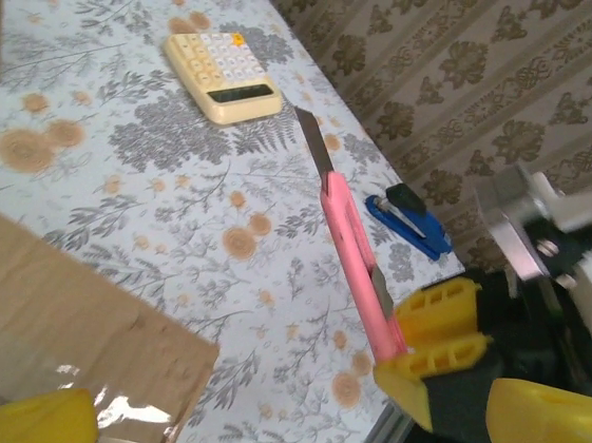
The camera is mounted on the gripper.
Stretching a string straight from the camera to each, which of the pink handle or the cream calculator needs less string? the pink handle
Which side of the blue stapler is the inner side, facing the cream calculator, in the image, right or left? left
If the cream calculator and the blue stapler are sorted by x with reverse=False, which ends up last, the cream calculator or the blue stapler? the blue stapler
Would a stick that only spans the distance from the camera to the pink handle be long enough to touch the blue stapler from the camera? no
